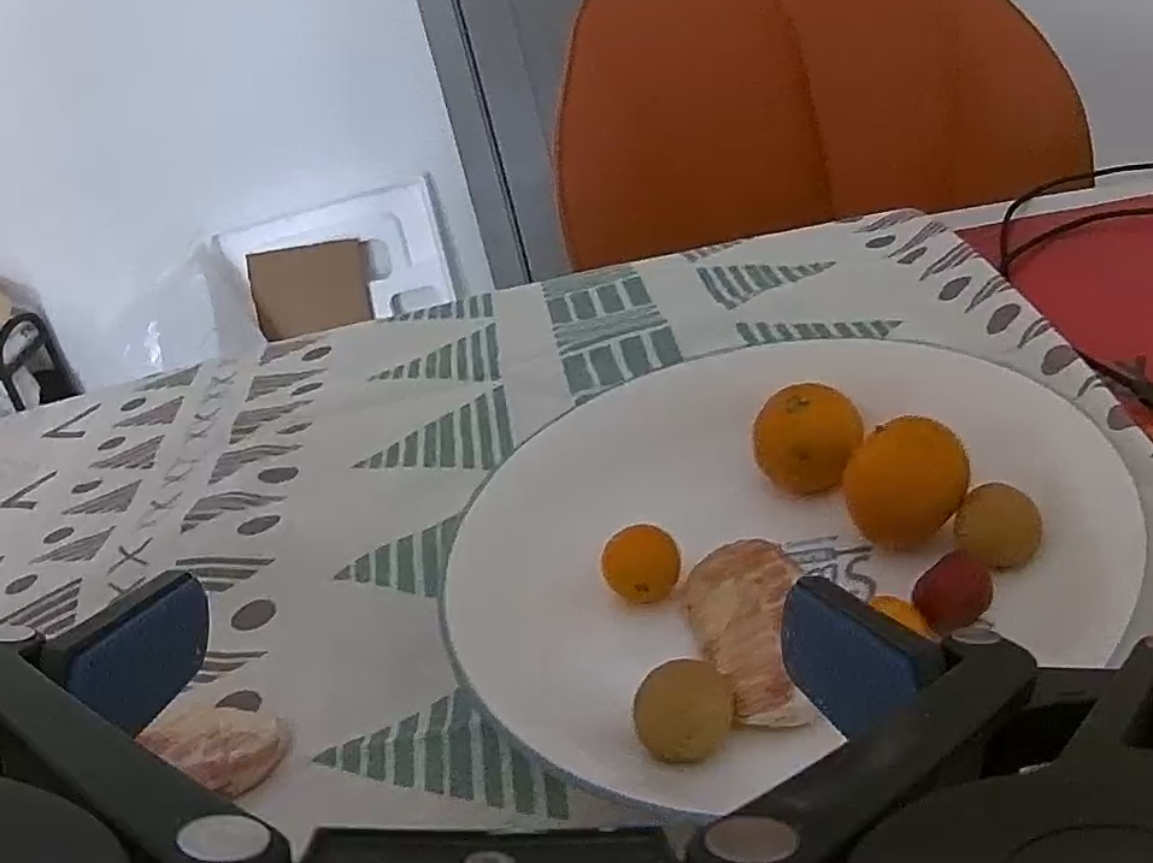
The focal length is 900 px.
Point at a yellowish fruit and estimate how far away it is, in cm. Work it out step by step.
Pixel: (641, 561)
Opposite edges: (640, 524), (640, 604)
Size in the image = 604 - 524 = 80 px
Actual size ≈ 2.5 cm
Depth = focal length × actual size / size in the image = 900 × 2.5 / 80 = 28.1 cm
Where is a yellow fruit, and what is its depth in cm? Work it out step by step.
Pixel: (809, 431)
Opposite edges: (778, 486), (829, 388)
Size in the image = √((829 - 778)² + (486 - 388)²) = 110 px
Actual size ≈ 3.7 cm
Depth = focal length × actual size / size in the image = 900 × 3.7 / 110 = 30.3 cm
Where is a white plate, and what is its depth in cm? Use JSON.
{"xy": [540, 637], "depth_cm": 25.0}
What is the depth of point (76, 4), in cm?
156.6
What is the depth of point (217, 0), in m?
1.569
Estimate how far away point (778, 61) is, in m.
0.723
